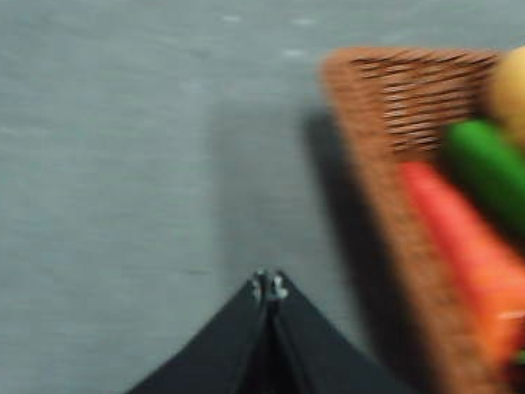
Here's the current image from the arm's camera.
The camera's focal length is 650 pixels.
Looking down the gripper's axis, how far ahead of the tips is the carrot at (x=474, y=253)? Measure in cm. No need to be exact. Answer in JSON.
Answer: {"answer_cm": 12}
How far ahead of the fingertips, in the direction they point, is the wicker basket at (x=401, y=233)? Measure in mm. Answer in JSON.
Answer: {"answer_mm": 102}
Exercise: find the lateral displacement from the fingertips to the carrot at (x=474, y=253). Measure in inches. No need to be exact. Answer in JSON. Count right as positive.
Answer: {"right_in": 3}
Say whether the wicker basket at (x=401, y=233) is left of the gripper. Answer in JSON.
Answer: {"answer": false}
